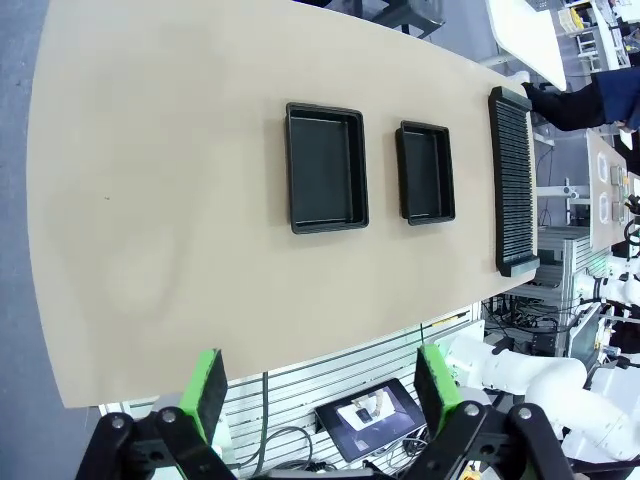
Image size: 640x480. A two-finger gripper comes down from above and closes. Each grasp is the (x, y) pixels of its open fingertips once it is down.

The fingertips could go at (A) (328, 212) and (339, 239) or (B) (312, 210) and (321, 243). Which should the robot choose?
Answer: A

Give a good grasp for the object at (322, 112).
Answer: [[274, 188], [299, 185]]

